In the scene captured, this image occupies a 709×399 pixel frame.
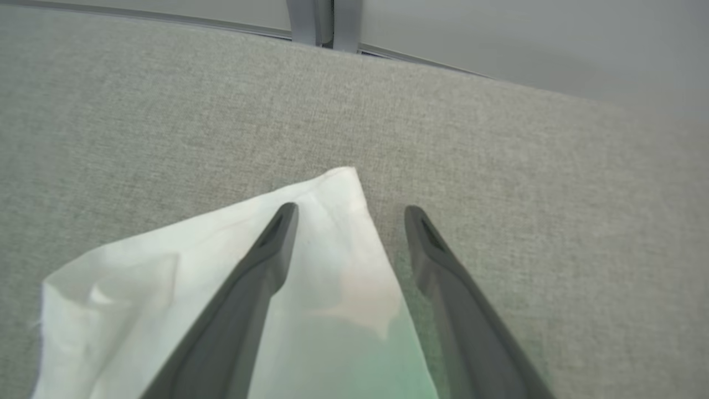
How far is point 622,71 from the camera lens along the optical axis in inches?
14.86

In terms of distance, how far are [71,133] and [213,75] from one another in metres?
0.068

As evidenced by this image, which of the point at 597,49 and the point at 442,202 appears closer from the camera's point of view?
the point at 442,202

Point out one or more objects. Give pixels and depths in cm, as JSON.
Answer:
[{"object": "grey post", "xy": [314, 21], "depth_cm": 38.7}, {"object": "white sleeve", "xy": [333, 266], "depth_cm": 10.3}]

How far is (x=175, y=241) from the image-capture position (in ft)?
0.337

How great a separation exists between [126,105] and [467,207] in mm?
163

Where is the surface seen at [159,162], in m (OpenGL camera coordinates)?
(-0.083, 0.014, -0.113)

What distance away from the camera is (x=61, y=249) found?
0.098 m

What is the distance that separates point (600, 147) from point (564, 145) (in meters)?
0.021

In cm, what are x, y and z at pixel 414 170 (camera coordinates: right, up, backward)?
(2.7, 1.2, -12.2)

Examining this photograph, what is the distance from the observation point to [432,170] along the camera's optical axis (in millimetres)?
123

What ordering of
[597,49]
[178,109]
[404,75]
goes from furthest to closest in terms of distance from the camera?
[597,49]
[404,75]
[178,109]

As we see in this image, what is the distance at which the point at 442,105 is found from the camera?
5.47 inches

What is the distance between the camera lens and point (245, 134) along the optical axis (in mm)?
122

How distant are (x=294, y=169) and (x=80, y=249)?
3.42 inches

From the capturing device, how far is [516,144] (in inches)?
5.20

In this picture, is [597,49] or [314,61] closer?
[314,61]

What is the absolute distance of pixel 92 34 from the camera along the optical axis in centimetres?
13.9
